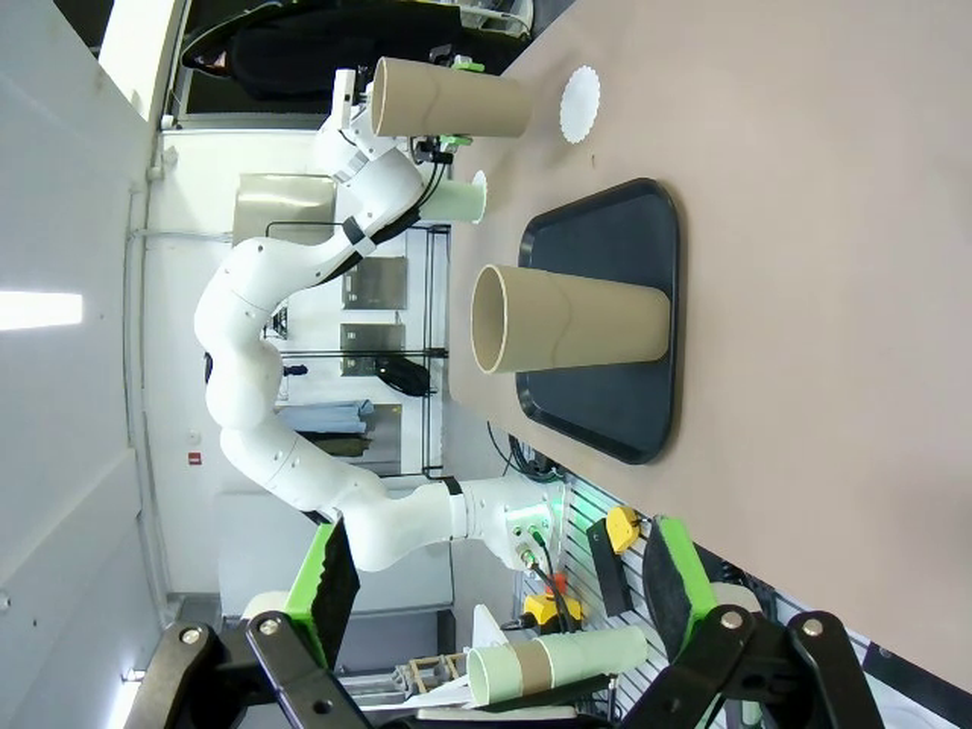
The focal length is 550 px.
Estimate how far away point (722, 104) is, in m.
0.373
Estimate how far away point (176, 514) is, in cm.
378.5
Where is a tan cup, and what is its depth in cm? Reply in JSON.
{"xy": [538, 319], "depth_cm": 39.8}
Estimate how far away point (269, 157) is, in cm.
377.2
